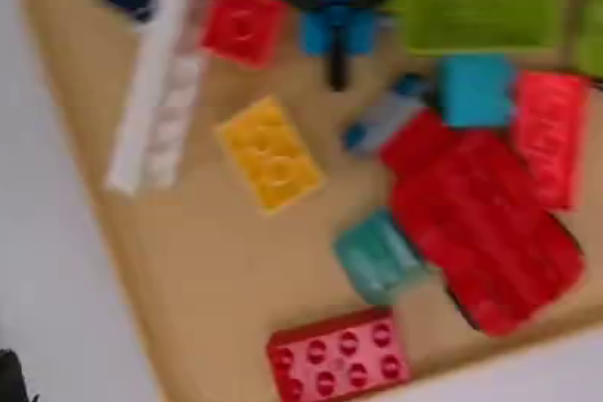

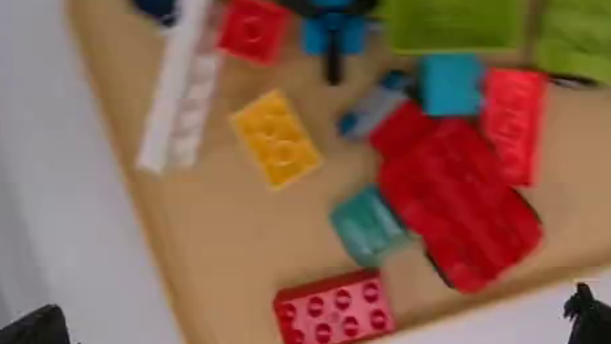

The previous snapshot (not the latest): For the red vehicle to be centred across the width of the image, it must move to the left.
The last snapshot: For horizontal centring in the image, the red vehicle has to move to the left.
